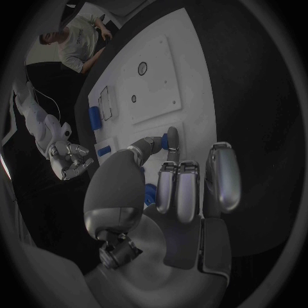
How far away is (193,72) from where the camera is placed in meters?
0.104

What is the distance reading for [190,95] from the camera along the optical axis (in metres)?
0.118

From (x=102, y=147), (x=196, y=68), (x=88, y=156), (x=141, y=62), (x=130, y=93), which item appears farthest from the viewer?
(x=88, y=156)

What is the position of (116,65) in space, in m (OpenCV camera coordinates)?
(-0.101, -0.184, 0.167)

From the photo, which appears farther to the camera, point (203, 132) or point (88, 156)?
point (88, 156)

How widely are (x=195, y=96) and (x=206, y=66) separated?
0.147 ft

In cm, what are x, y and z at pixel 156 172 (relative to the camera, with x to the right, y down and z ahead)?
(0.3, 3.3, 19.2)

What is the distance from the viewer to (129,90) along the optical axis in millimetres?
159

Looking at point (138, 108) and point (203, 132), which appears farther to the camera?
point (138, 108)

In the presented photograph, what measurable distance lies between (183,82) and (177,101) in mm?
29

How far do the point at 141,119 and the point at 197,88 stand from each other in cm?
11.0

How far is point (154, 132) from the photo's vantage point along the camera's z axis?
0.521ft

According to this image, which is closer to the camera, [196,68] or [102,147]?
[196,68]

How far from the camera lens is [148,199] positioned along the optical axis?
0.670 feet

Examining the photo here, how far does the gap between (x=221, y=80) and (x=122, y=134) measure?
0.750 ft

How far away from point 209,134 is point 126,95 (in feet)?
0.562

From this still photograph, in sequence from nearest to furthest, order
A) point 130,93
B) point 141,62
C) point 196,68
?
point 196,68, point 141,62, point 130,93

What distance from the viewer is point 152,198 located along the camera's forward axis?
0.632ft

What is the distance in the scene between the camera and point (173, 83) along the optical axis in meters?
0.117

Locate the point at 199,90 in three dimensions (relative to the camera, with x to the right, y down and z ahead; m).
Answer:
(0.068, -0.078, 0.109)

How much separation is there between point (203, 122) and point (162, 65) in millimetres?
101

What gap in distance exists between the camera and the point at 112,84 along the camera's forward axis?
18.8 centimetres

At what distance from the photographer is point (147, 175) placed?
0.682 feet
